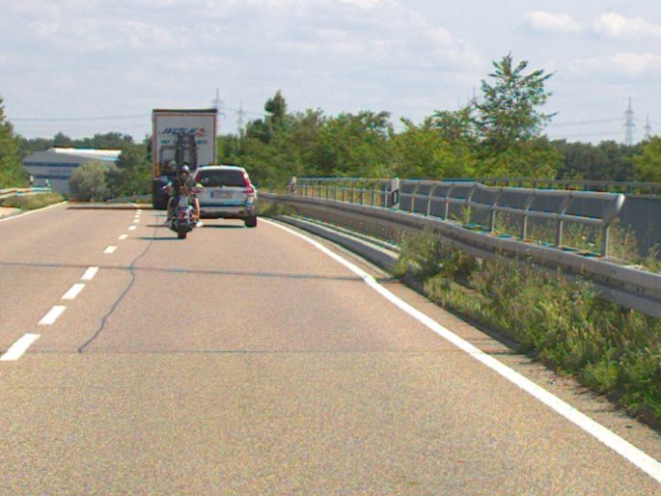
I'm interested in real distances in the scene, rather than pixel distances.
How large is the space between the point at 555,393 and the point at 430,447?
4.32m

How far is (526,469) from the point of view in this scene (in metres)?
16.7

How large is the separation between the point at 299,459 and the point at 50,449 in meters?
1.47

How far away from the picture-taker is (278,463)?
673 inches

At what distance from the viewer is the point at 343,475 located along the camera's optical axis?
54.3ft

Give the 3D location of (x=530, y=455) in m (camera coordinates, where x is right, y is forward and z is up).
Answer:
(1.06, 17.55, -1.09)

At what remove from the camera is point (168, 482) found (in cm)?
1616

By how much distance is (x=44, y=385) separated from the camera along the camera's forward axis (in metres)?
23.2

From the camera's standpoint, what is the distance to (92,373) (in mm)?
24573

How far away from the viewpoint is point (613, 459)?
17.3 meters

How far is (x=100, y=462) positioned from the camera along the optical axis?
17.4 meters

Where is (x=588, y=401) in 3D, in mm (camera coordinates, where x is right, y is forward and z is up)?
(1682, 21562, -995)

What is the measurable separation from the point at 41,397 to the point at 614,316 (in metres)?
4.73

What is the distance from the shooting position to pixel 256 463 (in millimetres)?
17171

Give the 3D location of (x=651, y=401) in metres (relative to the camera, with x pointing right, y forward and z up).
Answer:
(1.99, 20.48, -0.95)
